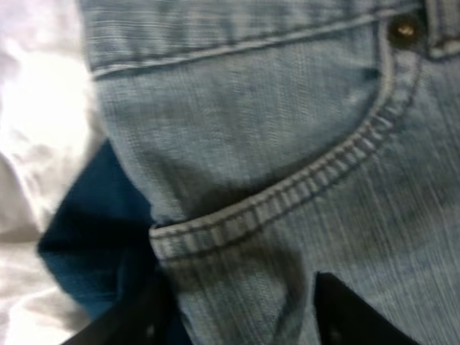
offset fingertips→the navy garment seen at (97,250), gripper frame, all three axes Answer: left 4.6 cm / up 0.9 cm / forward 0.5 cm
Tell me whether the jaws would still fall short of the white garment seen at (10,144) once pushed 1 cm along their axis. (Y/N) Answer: Y
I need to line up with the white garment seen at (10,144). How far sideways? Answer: left 7.9 cm
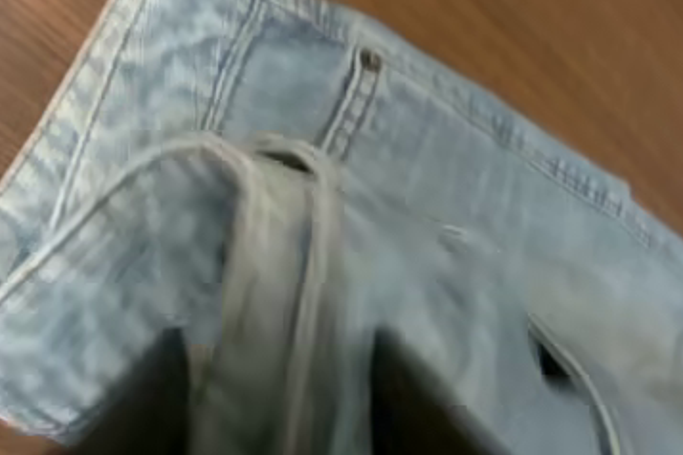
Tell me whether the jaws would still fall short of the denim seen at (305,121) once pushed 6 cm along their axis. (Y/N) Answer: Y
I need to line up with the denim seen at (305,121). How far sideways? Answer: right 0.8 cm
